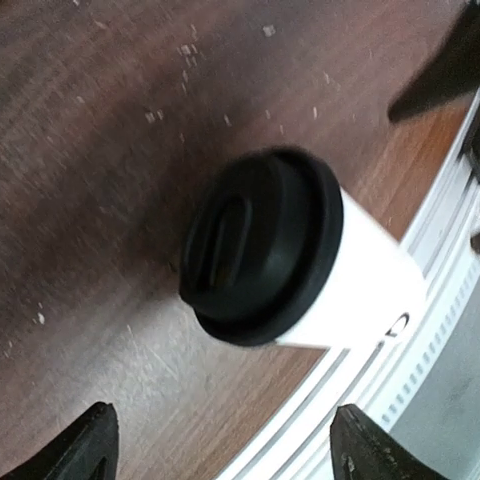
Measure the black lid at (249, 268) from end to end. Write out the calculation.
True size ≈ 8.2 cm
Edge pixels: (215, 337), (307, 153)
Size in the image = √((307 − 215)² + (337 − 153)²) = 206 px
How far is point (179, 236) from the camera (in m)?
0.180
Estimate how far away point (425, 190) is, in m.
0.249
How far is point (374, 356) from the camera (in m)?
0.237
